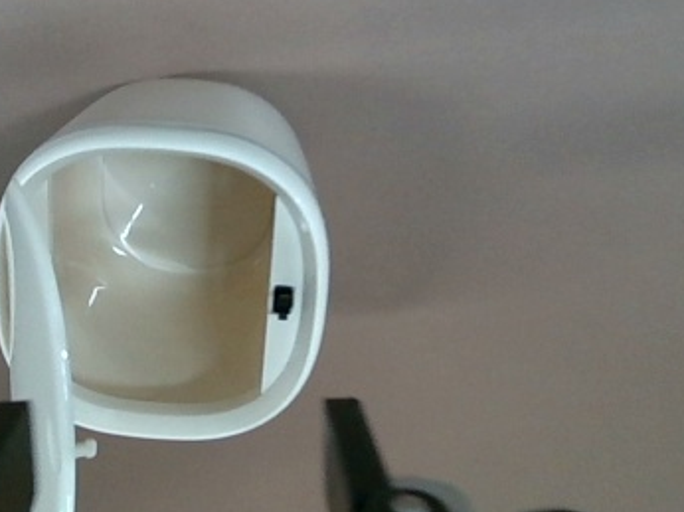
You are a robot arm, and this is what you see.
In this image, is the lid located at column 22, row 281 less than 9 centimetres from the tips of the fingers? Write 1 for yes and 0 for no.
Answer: 0
